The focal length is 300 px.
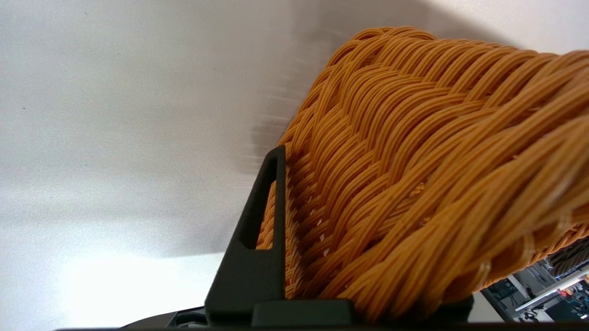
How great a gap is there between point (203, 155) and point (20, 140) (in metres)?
0.076

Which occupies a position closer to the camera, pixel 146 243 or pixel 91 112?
pixel 91 112

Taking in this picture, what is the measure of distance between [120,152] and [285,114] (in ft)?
0.280

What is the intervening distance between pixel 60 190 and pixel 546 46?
1.046 ft

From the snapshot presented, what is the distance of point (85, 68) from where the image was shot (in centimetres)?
11.3

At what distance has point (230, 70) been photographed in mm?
136

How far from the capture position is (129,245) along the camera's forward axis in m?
0.190

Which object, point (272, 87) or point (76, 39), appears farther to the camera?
point (272, 87)

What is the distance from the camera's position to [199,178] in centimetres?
17.4

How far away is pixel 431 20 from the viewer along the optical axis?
160mm

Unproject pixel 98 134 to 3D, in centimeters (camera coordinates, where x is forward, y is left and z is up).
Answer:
(13.3, 9.1, 1.6)

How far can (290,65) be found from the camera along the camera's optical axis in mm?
146

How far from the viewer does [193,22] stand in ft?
0.383

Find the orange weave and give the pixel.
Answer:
(414, 160)

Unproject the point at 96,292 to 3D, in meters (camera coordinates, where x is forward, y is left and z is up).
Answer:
(0.209, 0.144, -0.088)

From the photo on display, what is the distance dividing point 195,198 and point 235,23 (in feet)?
0.349

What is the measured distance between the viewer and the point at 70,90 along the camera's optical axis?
0.117 metres
